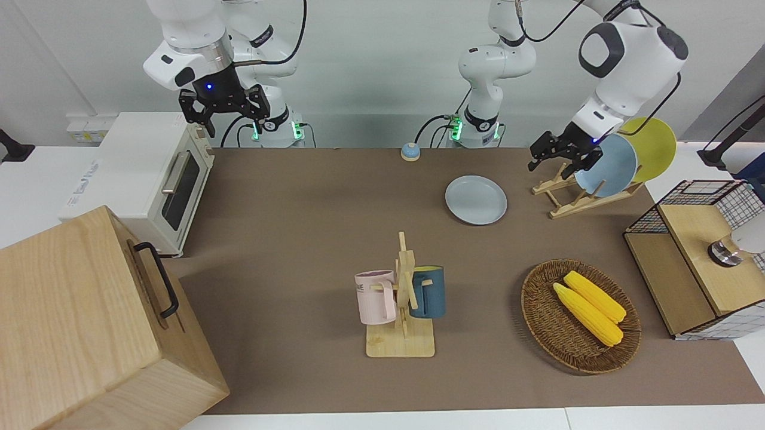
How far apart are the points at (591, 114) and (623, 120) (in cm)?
6.7
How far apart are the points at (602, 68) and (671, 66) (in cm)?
10.6
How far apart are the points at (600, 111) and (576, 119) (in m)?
0.047
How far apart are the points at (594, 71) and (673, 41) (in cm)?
12.4
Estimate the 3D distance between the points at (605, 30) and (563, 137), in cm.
20.8
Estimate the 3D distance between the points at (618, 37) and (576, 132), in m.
0.182
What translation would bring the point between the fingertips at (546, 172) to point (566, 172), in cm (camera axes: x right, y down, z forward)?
4.6, 0.0, -0.3
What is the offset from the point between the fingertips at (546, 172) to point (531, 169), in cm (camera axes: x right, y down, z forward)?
-4.5, -0.6, -2.3
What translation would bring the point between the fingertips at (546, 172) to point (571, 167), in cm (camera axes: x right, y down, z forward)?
5.0, -1.1, -1.8
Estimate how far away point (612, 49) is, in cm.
66.4
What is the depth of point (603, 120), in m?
0.691
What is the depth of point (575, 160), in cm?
83.0
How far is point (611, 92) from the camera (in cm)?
68.4
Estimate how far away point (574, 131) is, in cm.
76.3
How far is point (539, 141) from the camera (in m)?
0.813
